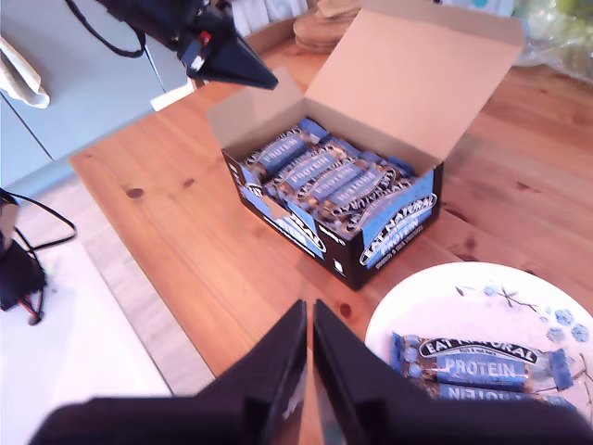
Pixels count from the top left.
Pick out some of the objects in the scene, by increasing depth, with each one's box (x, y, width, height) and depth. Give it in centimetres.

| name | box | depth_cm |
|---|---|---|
| blue protein bar | [420, 382, 156, 29] | 33.7 |
| blue protein bar | [391, 333, 192, 60] | 34.4 |
| white floral plate | [365, 262, 228, 160] | 40.8 |
| cardboard snack box | [208, 0, 316, 289] | 48.7 |
| blue protein bar | [246, 119, 82, 62] | 53.5 |
| clear plastic bag | [513, 0, 80, 83] | 61.1 |
| white towel | [0, 37, 50, 71] | 167.9 |

